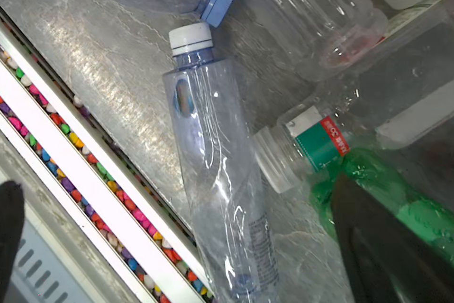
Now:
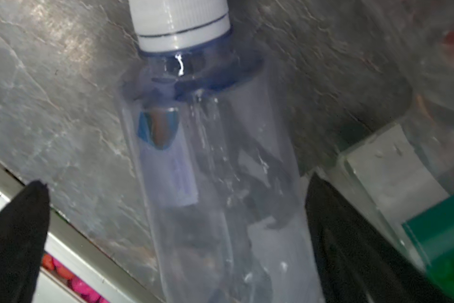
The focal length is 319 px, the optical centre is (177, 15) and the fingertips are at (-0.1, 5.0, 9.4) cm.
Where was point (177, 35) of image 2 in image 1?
[187, 46]
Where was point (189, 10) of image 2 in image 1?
[192, 36]
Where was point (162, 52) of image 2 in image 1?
[181, 53]
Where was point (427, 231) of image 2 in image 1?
[309, 144]
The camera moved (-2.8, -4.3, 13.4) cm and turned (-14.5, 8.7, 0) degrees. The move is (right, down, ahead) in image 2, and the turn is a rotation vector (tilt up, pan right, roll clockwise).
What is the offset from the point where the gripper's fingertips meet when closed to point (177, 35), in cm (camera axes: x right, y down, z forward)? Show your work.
Same point in image 1: (187, 46)
Lens distortion: small
With the camera's turn undone = (187, 46) rotated by (14.5, -8.7, 0) degrees = (138, -35)
Parallax in y = -35 - 35 = -70 px
Pixels from centre = -35 - 15 = -50 px
Depth = (focal length * move down - pixels from centre * move ahead) / parallax = (319 * (-4.3) - (-50) * 13.4) / (-70) = (-1371.7 - (-670)) / (-70) = -701.7 / (-70) = 10.0 cm
Right of the camera = (x - centre x) * depth / focal length = (177 - 177) * 10.0 / 319 = 0.0 cm
Down from the camera = (y - centre y) * depth / focal length = (35 - 15) * 10.0 / 319 = 0.6 cm
From the fingertips = (right, down, depth) - fingertips = (0.0, 0.6, 10.0) - (-0.1, 5.0, 9.4) = (0.1, -4.4, 0.6) cm
Between the fingers? no
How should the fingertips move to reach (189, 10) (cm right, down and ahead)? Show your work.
Same point in image 1: (192, 36)
Lens distortion: small
With the camera's turn undone = (192, 36) rotated by (14.5, -8.7, 0) degrees = (143, -46)
Parallax in y = -46 - 10 = -56 px
Pixels from centre = -46 - 15 = -61 px
Depth = (focal length * move down - pixels from centre * move ahead) / parallax = (319 * (-4.3) - (-61) * 13.4) / (-56) = (-1371.7 - (-817.4)) / (-56) = -554.3 / (-56) = 9.9 cm
Right of the camera = (x - centre x) * depth / focal length = (189 - 177) * 9.9 / 319 = 0.4 cm
Down from the camera = (y - centre y) * depth / focal length = (10 - 15) * 9.9 / 319 = -0.2 cm
From the fingertips = (right, down, depth) - fingertips = (0.4, -0.2, 9.9) - (-0.1, 5.0, 9.4) = (0.5, -5.2, 0.5) cm
Between the fingers? no
